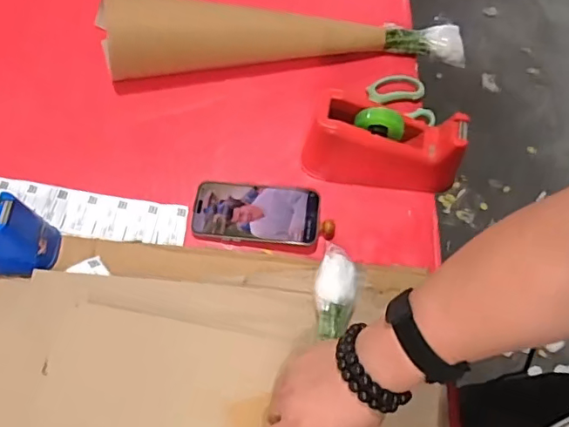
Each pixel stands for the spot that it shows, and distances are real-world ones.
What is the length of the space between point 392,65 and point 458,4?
1338 millimetres

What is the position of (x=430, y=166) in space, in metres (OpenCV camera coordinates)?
(0.185, -0.059, 0.674)

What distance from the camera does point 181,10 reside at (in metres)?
0.709

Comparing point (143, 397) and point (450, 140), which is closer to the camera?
point (143, 397)

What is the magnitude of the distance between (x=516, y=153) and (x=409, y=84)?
3.544ft

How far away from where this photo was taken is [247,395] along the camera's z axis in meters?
0.548

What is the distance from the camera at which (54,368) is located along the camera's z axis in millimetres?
553

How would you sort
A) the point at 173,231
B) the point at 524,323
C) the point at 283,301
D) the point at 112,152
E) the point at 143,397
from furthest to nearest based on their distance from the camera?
the point at 112,152
the point at 173,231
the point at 283,301
the point at 143,397
the point at 524,323

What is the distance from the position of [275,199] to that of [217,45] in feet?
0.810

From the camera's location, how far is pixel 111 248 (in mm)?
635

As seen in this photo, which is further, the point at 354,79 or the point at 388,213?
the point at 354,79

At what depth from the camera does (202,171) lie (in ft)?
2.396

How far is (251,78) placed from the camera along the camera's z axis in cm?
76.6

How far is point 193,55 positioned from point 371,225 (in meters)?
0.351

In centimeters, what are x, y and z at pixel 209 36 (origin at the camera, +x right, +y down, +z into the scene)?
(-10.7, -25.2, 73.4)

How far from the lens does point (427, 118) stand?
0.761 meters

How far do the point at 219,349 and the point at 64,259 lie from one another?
225 mm

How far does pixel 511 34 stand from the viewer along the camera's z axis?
76.36 inches

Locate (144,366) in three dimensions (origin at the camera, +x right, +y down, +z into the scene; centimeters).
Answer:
(-15.3, 16.7, 56.0)

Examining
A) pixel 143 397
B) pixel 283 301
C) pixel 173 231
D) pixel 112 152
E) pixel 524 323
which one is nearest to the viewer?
pixel 524 323

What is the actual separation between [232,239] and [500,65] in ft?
5.102

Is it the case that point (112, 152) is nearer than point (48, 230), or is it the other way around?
point (48, 230)

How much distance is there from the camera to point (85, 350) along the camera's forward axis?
22.06 inches
